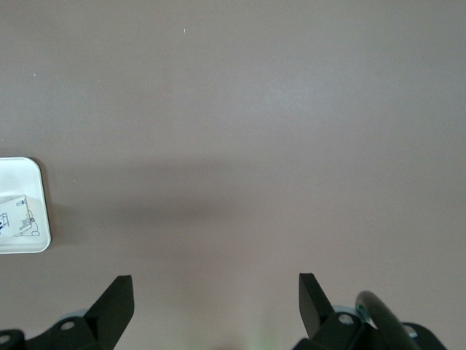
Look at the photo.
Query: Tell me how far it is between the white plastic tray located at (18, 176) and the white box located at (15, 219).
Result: 9.6 cm
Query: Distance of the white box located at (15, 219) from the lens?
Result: 59.5 cm
